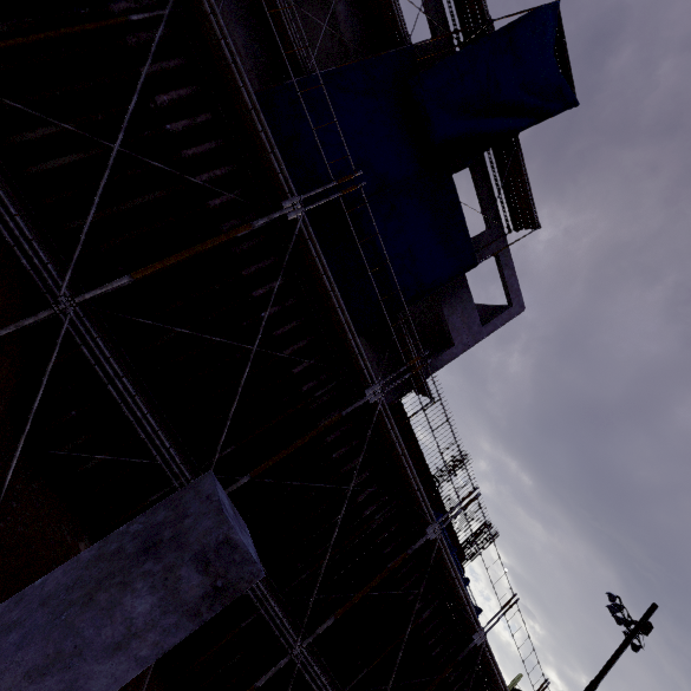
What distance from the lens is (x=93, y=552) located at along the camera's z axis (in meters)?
2.58

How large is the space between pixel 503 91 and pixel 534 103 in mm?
1674

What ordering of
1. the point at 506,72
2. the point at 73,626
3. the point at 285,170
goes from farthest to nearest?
the point at 506,72
the point at 285,170
the point at 73,626

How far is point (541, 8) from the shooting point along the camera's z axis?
14.4 metres

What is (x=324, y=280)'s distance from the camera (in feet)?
23.3

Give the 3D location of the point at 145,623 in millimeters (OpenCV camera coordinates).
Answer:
(-1212, 1677, 2308)

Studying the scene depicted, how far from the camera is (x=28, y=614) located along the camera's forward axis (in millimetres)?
2259

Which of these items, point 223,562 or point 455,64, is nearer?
point 223,562

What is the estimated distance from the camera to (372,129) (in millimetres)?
12288

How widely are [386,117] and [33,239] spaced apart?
11.2m

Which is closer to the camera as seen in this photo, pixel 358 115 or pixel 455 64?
pixel 358 115

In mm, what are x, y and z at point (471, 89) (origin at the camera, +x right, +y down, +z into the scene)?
(4549, -9270, 13491)

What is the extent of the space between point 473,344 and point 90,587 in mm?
17501

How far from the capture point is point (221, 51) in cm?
630

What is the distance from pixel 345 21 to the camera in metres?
13.1

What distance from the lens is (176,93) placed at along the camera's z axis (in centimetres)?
693

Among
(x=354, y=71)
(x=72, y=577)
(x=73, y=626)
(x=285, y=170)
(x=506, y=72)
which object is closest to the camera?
(x=73, y=626)

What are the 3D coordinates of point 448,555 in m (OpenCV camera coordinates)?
(2.63, 5.38, 9.95)

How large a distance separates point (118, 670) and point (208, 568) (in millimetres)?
717

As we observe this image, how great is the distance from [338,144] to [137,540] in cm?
1212

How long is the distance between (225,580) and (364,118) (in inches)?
519

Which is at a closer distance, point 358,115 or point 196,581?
point 196,581

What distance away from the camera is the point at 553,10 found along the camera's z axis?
14.9m
